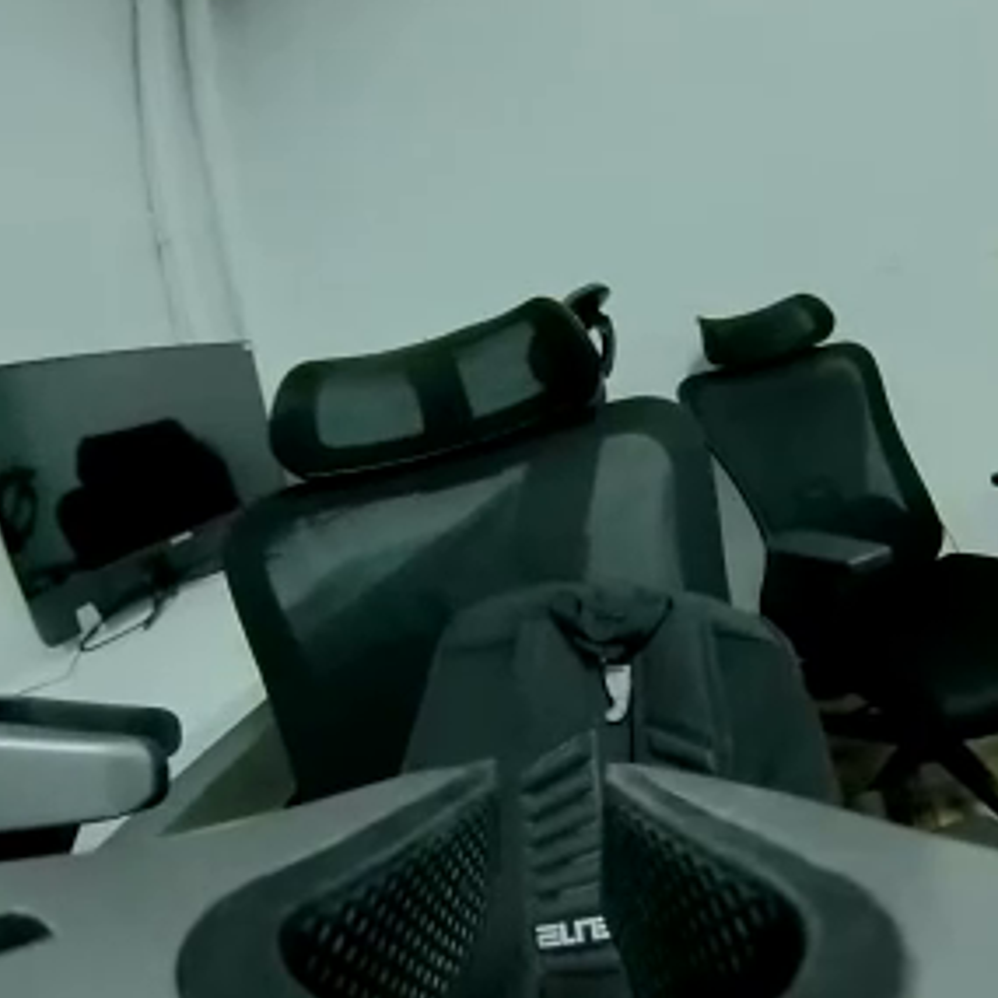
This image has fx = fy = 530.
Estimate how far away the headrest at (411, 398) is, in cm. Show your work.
Actual span ≈ 38.0 cm
Endpoints: (270, 438), (594, 348)
Span in pixels = √((594 − 270)² + (438 − 348)²) = 336 px
Distance = focal length × actual span ÷ span in pixels = 530 × 38.0 ÷ 336 = 59.9 cm
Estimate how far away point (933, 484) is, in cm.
131.6
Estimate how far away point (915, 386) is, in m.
1.279
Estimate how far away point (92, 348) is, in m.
1.023
